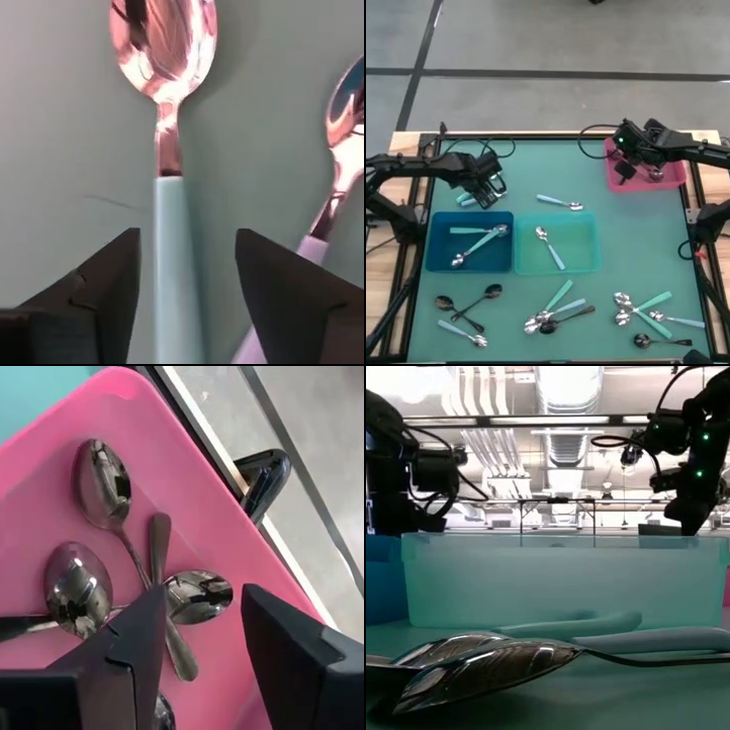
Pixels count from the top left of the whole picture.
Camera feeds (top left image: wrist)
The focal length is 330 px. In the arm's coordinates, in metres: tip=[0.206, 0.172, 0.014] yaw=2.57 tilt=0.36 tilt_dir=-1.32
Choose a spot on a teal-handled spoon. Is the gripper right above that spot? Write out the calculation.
Teal-handled spoon: at (168, 122)
Where the gripper would land: (201, 225)
Error right in the picture ≈ -0.011 m
Error up in the picture ≈ 0.041 m
Picture right, in the arm's axes = (cos(yaw), sin(yaw)) = (cos(2.57), sin(2.57)) = (-0.841, 0.541)
Picture up, in the arm's axes = (-sin(yaw), cos(yaw)) = (-0.541, -0.841)
Move = error right · picture right + error up · picture up = -0.011 · (-0.841, 0.541) + 0.041 · (-0.541, -0.841) = (-0.013, -0.040) m
Target = tip + move = (0.206, 0.172) + (-0.013, -0.040) = (0.193, 0.132) m
Distance to move = √((-0.013)² + (-0.040)²) = 0.042 m
Lined up (within 0.02 m)? 0.042 ≥ 0.02, so no
